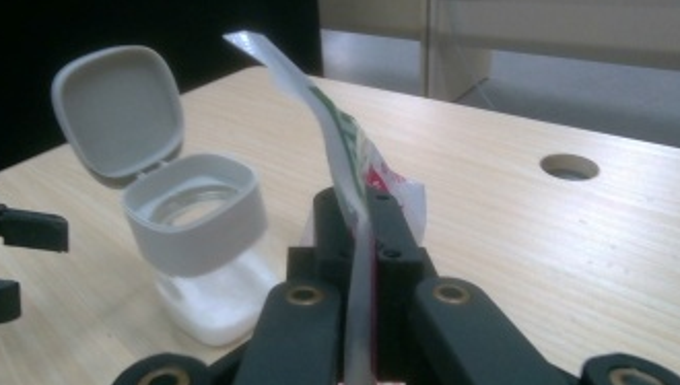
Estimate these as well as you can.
Prompt: Check which of the jar at pixel column 202, row 241 and the point at column 116, row 246 is farther from the camera.
Response: the point at column 116, row 246

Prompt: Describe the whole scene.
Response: A light wood-grain table fills most of the view, with a round hole in its surface on the right. A white container with its lid flipped up stands on the left, and a dark gripper in front pinches a packet with green and red markings. Part of another dark object shows at the left edge.

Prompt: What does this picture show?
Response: A dark gripper holds a thin plastic packet over a light wood-grain table, with an open white container standing nearby.

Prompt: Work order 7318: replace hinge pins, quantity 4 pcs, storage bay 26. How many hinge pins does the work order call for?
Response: 4 pcs

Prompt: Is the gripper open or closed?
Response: It is closed on a thin packet.

Prompt: Not the pixel distance, the real one: how far is the point at column 85, row 270 from the jar at pixel column 202, row 241 in cm?
Response: 19 cm

